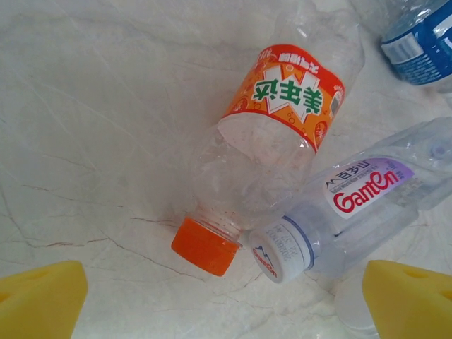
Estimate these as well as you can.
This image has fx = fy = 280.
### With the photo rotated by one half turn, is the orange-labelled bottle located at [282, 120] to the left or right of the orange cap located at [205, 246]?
Left

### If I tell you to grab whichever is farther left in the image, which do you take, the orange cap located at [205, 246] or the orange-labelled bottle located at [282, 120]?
The orange cap

